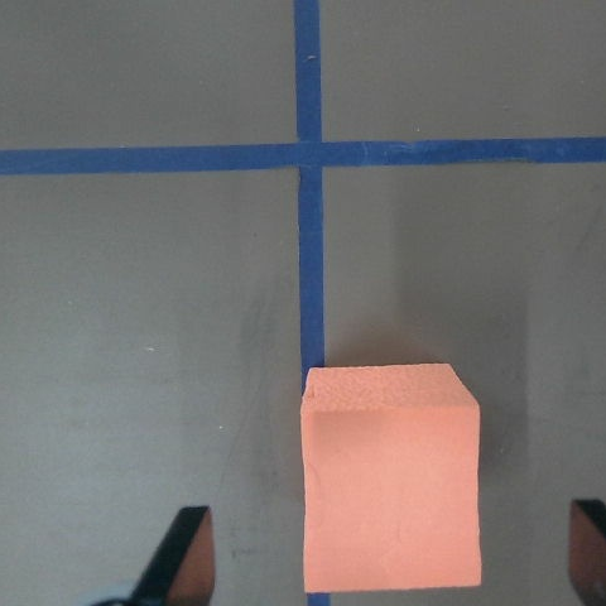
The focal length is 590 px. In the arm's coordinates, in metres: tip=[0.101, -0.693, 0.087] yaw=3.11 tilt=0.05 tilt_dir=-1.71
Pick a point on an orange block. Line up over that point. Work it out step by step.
Orange block: at (389, 432)
Spot straight below the gripper: (380, 474)
Gap right in the image ≈ 0.004 m
Gap up in the image ≈ 0.014 m
Image right, in the arm's axes = (cos(yaw), sin(yaw)) = (cos(3.11), sin(3.11)) = (-1.000, 0.032)
Image up, in the arm's axes = (-sin(yaw), cos(yaw)) = (-0.032, -1.000)
Move = gap right × image right + gap up × image up = 0.004 × (-1.000, 0.032) + 0.014 × (-0.032, -1.000) = (-0.004, -0.014) m
Target = tip + move = (0.101, -0.693) + (-0.004, -0.014) = (0.097, -0.707) m
Distance to move = √((-0.004)² + (-0.014)²) = 0.015 m
Lined up before moving (within 0.02 m)? 0.015 < 0.02, so yes
